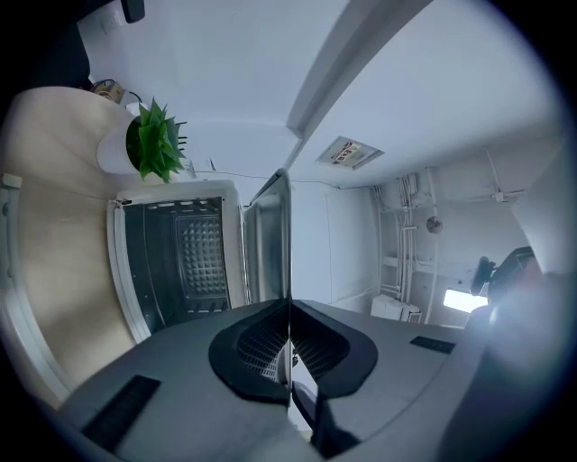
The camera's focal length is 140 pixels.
### Quick one: depth of the point at (367, 203)?
2094 mm

### camera to the point at (332, 149) distance pls
1116 mm

### camera to the point at (232, 251) distance pls
211 mm

### The point at (391, 227) from the point at (332, 149), distance?
1723 mm

### So how far away from us is the point at (305, 122) in this picture?
915 mm

### camera to the point at (214, 197) distance pls
214 mm

